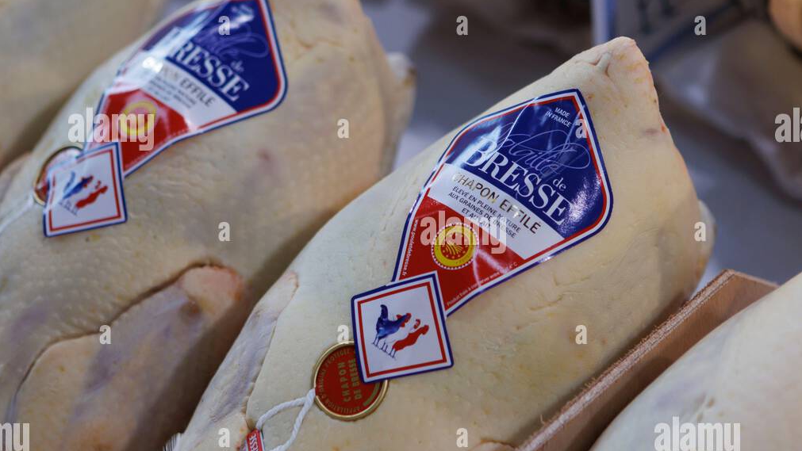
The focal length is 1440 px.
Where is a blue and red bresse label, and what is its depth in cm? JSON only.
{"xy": [483, 227], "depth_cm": 72.5}
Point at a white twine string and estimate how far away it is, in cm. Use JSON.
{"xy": [294, 429], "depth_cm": 72.1}
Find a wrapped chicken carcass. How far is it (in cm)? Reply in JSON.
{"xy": [491, 334], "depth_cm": 73.0}
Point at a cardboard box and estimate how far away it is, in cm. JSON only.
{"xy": [562, 445], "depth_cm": 71.8}
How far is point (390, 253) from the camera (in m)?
0.743
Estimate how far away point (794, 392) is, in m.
0.662
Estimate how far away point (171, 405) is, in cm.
82.4
